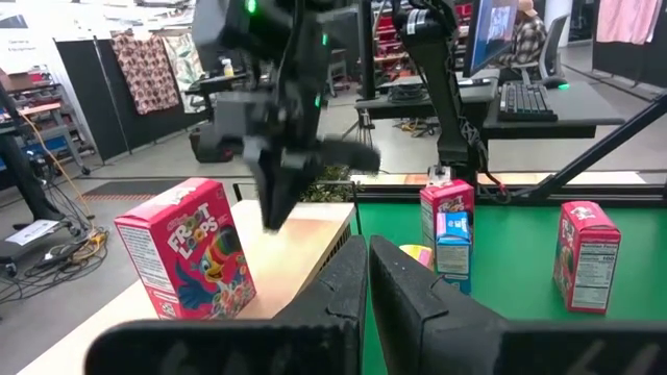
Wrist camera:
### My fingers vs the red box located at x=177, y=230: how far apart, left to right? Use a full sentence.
Lining my fingers up with the red box located at x=177, y=230 takes a sideways move of 13.0 centimetres left.

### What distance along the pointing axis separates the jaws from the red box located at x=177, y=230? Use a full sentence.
Along the tool axis, the red box located at x=177, y=230 sits beyond the tool tip by 13.1 centimetres.

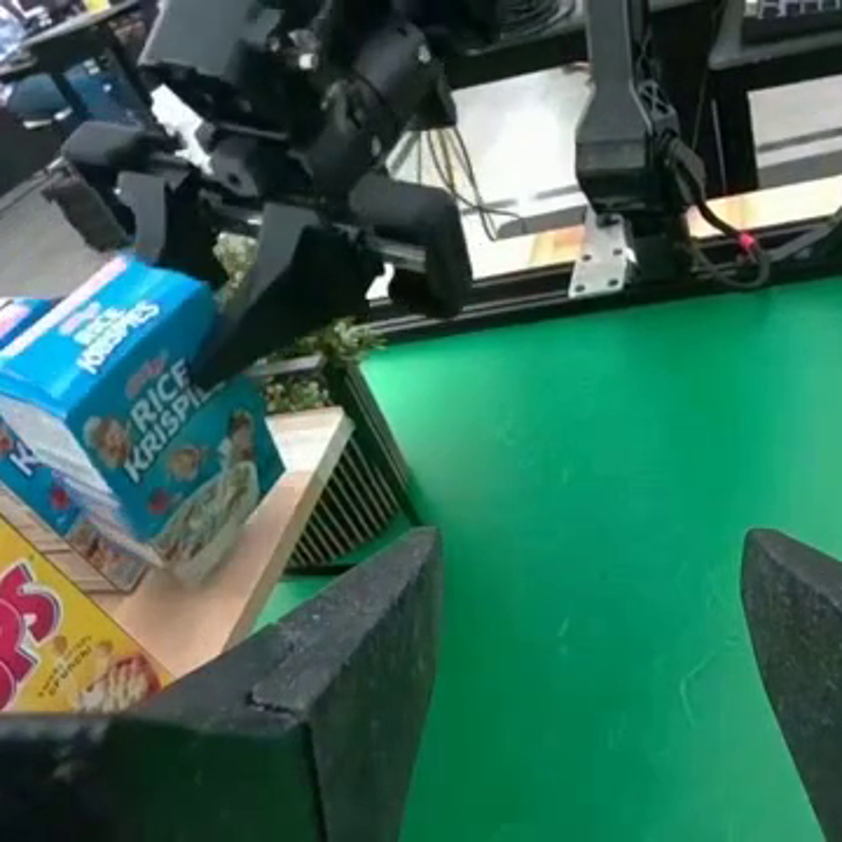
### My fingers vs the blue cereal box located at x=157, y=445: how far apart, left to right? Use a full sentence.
Lining my fingers up with the blue cereal box located at x=157, y=445 takes a sideways move of 14.9 centimetres left.

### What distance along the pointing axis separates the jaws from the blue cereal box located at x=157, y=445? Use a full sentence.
Along the tool axis, the blue cereal box located at x=157, y=445 sits beyond the tool tip by 16.7 centimetres.

